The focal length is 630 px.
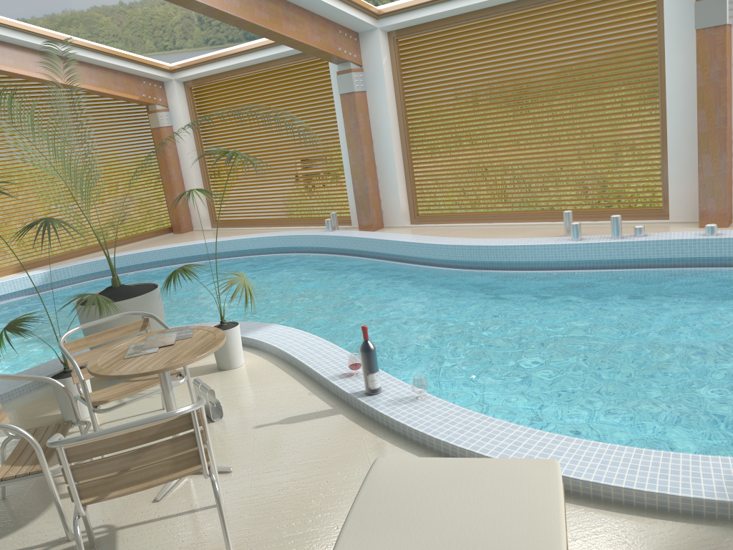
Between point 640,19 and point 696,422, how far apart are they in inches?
236

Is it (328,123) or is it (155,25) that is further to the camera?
(155,25)

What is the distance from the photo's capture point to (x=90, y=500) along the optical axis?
261 cm

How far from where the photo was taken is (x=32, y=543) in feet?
9.87

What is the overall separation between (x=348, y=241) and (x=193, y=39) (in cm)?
1066

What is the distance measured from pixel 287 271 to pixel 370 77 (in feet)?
10.8

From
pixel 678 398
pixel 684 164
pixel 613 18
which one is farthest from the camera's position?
pixel 613 18

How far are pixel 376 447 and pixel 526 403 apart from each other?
1313 millimetres

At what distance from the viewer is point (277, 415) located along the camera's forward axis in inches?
158

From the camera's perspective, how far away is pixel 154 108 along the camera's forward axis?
12.7 m

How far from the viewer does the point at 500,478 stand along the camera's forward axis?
2.22 meters

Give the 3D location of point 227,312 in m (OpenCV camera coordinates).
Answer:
(-1.67, 0.45, 7.61)

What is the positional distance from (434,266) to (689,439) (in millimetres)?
5022

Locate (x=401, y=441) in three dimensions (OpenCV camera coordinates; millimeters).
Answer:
(190, 911, 3476)

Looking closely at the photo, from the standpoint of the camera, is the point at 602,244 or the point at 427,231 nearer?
the point at 602,244

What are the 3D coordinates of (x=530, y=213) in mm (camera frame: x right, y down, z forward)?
(2375, -895, 9178)

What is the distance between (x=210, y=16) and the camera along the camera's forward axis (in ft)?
25.8

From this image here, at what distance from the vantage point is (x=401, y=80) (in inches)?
388

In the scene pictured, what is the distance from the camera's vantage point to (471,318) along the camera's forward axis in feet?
20.2

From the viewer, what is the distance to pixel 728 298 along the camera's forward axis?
5.72 meters

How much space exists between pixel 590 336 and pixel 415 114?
5.81 meters

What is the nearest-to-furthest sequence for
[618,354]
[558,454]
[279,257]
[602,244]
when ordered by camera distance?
[558,454] → [618,354] → [602,244] → [279,257]

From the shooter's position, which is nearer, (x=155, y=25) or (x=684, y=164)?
(x=684, y=164)
